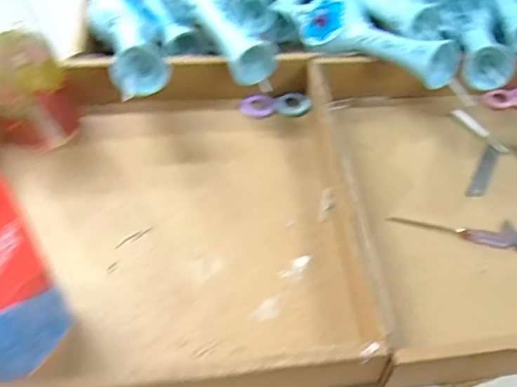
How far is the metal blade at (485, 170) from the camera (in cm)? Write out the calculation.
Endpoints: (493, 146), (472, 197)
Physical size ≈ 6.1 cm
Size in pixels = √((493 - 472)² + (197 - 146)²) = 55 px
Focal length ≈ 520 px
Distance = focal length × physical size / size in pixels = 520 × 6.1 / 55 = 57.7 cm
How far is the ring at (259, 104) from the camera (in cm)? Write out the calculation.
Endpoints: (238, 106), (275, 106)
Physical size ≈ 4.4 cm
Size in pixels = 275 - 238 = 37 px
Distance = focal length × physical size / size in pixels = 520 × 4.4 / 37 = 61.8 cm
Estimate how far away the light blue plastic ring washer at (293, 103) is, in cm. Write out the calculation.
Endpoints: (274, 104), (311, 104)
Physical size ≈ 4.4 cm
Size in pixels = 311 - 274 = 37 px
Distance = focal length × physical size / size in pixels = 520 × 4.4 / 37 = 61.8 cm
